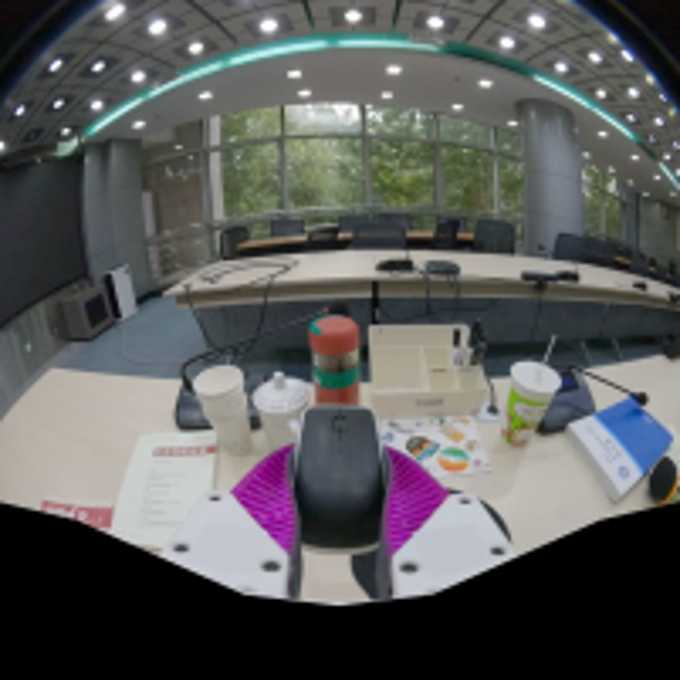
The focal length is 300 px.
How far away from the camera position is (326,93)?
10.743ft

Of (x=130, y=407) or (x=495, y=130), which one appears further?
(x=495, y=130)

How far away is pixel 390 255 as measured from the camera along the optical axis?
210.5 centimetres

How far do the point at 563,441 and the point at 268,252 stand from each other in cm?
340.8

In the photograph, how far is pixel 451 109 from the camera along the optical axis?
3607 millimetres

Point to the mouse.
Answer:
(340, 465)

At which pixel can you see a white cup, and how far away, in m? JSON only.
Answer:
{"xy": [224, 397], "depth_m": 0.402}

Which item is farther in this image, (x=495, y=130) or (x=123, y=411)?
(x=495, y=130)

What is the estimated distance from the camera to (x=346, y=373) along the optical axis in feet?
1.29

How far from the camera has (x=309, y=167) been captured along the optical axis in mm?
4443

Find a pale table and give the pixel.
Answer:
(79, 451)

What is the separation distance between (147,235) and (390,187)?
4501mm

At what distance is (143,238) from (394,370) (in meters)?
5.51

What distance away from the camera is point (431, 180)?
14.997 feet

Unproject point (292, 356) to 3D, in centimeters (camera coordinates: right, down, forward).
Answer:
(-35.2, 12.6, 218.5)

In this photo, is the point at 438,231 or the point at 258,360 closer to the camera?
the point at 258,360

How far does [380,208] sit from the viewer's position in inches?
188.50

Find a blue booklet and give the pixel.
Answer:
(630, 441)

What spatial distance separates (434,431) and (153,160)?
604.7 cm

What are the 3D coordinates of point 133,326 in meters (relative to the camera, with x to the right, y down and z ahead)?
(-2.779, -0.176, 3.278)

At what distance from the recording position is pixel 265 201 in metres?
4.66
